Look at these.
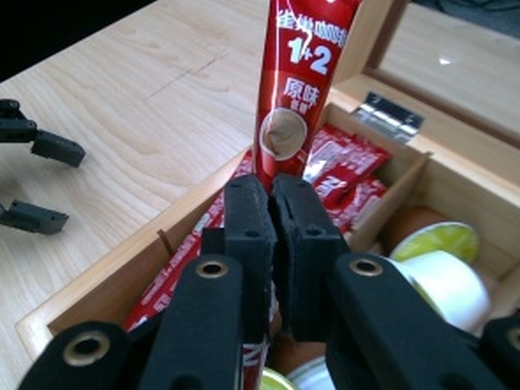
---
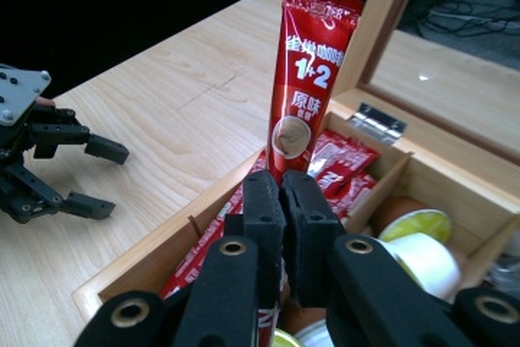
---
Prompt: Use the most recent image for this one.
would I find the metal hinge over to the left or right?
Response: Right

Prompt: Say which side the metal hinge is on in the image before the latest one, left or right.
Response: Right

